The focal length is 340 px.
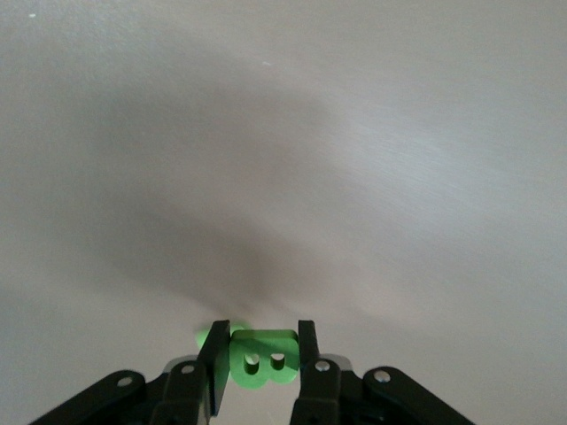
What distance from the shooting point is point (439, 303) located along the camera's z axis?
20.1 centimetres

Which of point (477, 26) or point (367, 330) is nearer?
point (477, 26)

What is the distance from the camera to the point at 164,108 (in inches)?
7.04

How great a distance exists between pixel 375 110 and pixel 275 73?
0.178 ft

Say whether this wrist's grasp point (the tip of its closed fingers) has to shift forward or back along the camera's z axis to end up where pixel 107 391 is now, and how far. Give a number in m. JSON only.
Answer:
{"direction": "back", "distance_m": 0.061}

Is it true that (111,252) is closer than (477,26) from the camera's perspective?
No

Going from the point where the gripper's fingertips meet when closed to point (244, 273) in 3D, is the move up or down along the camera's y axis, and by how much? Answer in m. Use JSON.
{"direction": "up", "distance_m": 0.025}

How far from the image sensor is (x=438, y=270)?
7.74 inches

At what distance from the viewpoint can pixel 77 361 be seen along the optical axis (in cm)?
21.5

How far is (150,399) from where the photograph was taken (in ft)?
0.351

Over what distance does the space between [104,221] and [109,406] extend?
0.397 feet

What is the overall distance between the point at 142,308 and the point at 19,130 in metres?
0.119

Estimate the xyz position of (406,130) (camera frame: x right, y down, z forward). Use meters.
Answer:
(0.063, -0.044, 0.179)

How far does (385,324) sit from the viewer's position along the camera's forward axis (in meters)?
0.205

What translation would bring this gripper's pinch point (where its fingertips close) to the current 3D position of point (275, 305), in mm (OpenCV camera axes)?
(5, -5, 39)

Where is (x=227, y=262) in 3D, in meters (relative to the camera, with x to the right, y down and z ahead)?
(-0.034, 0.028, 0.198)

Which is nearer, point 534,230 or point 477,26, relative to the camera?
point 477,26

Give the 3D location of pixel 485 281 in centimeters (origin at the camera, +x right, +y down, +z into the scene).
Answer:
(11.6, 3.9, 19.8)

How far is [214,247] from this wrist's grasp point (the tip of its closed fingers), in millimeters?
59

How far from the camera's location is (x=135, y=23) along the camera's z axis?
170 millimetres

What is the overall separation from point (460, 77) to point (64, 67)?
20.3cm

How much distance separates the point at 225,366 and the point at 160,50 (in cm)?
15.5

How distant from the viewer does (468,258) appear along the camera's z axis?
0.638 feet

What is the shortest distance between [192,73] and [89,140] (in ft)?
0.220

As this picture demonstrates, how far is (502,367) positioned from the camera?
0.211m
